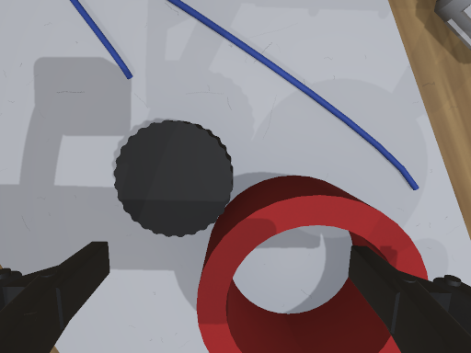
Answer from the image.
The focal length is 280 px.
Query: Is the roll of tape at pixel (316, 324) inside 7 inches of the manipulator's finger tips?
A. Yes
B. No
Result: A.
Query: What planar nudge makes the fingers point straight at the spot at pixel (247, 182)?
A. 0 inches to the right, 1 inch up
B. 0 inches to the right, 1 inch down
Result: A.
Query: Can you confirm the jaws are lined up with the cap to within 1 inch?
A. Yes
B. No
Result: B.
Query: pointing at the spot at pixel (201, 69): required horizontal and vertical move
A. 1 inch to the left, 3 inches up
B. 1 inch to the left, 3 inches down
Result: A.
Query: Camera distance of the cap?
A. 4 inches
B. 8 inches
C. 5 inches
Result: C.
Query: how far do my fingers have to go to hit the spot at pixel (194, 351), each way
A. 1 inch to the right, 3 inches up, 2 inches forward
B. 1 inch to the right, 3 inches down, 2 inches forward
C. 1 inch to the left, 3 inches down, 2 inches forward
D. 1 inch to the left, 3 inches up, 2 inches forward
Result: C.
